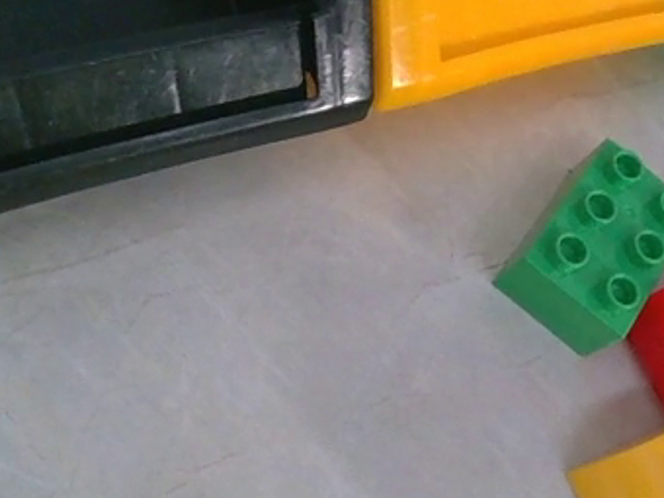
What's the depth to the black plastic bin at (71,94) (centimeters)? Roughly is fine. 15 centimeters.
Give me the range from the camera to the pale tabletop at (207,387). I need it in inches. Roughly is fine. About 7 inches.
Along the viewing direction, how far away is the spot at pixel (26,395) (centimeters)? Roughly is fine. It's about 17 centimeters away.
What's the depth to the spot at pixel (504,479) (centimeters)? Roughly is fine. Somewhere near 19 centimeters.
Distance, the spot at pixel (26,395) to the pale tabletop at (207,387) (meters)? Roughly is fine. I'd say 0.04 meters.
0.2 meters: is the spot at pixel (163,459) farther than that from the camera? no
